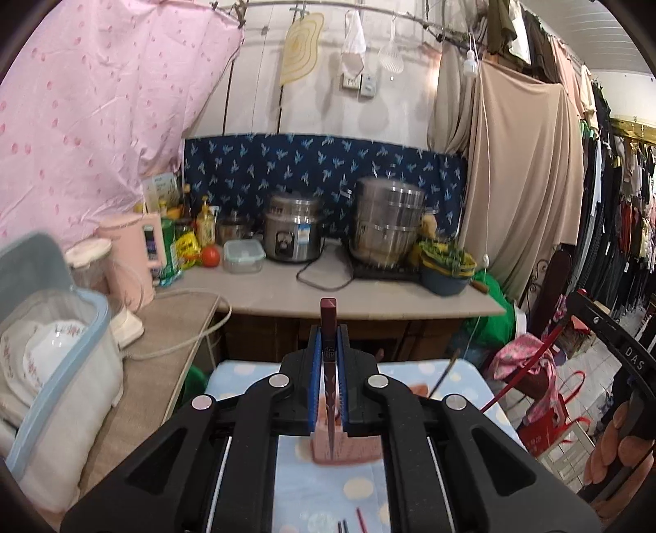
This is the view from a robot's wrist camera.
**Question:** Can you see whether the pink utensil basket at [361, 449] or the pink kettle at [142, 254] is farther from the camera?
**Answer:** The pink kettle.

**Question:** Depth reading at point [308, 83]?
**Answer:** Roughly 102.6 cm.

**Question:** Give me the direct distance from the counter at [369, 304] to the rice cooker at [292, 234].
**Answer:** Roughly 38.2 cm.

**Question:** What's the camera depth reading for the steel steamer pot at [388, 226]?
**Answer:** Roughly 87.4 cm.

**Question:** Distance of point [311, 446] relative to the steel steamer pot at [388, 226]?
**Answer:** Roughly 72.8 cm.

